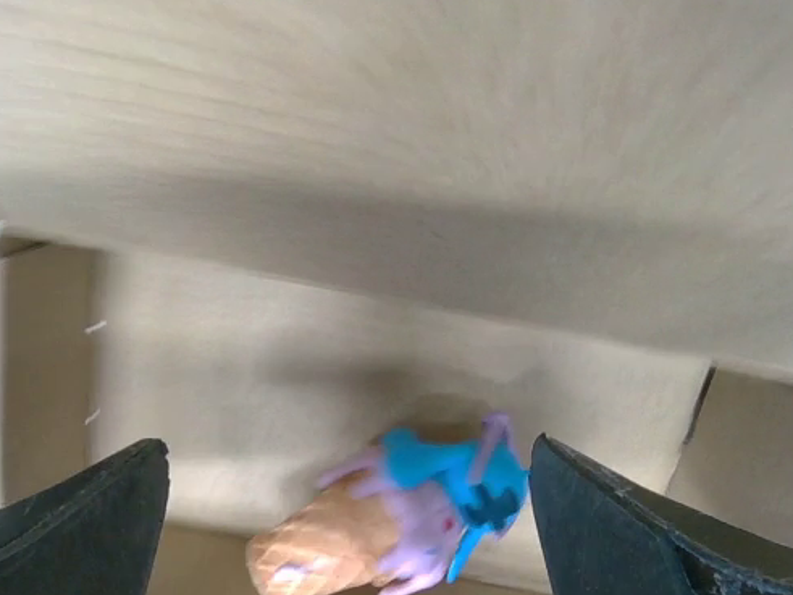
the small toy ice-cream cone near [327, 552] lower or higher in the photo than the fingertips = lower
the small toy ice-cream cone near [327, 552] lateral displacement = left 6 mm
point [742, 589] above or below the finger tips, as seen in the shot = below
